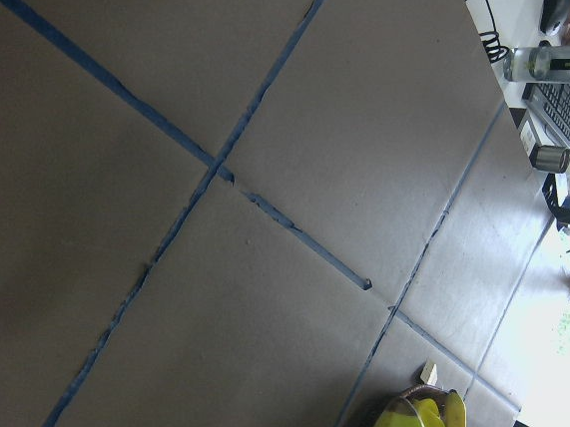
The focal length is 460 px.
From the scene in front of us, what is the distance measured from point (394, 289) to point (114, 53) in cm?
48.9

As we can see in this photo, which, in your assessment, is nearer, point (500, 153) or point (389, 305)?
point (389, 305)

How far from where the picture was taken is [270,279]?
500 millimetres

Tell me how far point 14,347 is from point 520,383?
118.4cm

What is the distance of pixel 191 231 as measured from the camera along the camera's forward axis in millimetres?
421

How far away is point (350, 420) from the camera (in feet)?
2.187

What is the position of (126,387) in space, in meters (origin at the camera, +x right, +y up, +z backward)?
(-0.141, -0.155, -0.410)

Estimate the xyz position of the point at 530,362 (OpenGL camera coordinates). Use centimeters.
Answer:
(62.8, -38.2, -117.4)

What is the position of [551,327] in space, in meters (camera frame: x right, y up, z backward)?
(0.709, -0.304, -1.224)

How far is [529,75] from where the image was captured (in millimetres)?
918

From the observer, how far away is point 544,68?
2.916ft

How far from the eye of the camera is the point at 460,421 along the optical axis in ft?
2.391

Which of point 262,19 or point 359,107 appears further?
point 359,107

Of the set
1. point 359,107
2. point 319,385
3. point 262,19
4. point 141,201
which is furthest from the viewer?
point 319,385

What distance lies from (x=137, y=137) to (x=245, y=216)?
13.4cm

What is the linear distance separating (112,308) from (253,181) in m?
0.173

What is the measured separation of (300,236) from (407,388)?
0.400 metres

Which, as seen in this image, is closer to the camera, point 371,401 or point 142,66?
point 142,66

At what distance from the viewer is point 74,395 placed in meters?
0.380

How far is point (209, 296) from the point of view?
1.478ft

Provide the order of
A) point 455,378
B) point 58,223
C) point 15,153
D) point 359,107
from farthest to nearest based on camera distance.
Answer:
1. point 455,378
2. point 359,107
3. point 58,223
4. point 15,153

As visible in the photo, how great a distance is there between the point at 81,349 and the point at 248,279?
6.67 inches

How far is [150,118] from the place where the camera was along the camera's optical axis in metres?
0.373
